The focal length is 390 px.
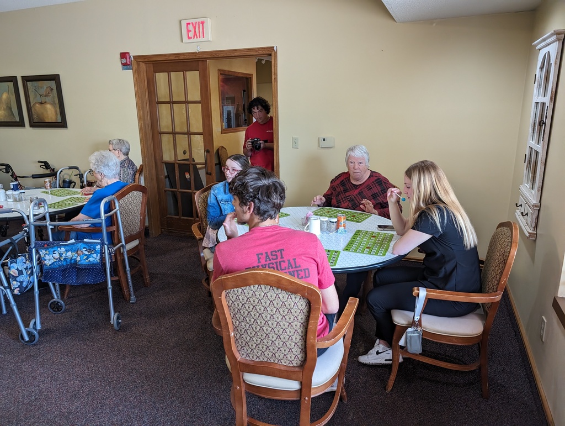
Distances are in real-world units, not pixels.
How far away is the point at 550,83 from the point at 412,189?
3.55 ft

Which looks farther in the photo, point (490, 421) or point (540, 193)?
point (540, 193)

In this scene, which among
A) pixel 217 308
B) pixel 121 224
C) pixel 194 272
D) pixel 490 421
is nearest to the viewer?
pixel 217 308

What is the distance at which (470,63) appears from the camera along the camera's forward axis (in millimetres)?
3170

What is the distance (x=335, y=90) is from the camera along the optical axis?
3.60m

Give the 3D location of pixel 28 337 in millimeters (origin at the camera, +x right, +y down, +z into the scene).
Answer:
(-1619, 793, 2504)

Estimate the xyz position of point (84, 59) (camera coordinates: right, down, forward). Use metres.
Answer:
(-2.26, -1.75, 4.46)

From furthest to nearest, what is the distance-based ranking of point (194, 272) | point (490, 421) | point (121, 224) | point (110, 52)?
point (110, 52)
point (194, 272)
point (121, 224)
point (490, 421)

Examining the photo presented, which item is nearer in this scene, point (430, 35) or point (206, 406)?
point (206, 406)

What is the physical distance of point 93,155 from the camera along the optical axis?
9.50ft

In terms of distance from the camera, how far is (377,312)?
2.05 meters

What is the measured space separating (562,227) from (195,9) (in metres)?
3.63

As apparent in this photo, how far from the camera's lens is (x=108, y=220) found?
9.45ft

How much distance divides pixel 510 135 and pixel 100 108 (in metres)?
4.24

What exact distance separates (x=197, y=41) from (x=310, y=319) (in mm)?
3470

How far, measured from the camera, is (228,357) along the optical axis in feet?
4.88

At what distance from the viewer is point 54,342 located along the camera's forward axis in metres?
2.53

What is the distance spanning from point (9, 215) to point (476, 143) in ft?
12.2

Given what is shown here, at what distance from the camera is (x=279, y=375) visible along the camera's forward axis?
1.45m

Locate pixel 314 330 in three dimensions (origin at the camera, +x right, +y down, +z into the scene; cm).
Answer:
(11, 40, 134)

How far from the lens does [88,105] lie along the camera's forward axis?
4.59 metres

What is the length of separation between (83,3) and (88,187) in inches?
86.2

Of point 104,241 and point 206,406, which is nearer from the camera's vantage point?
point 206,406
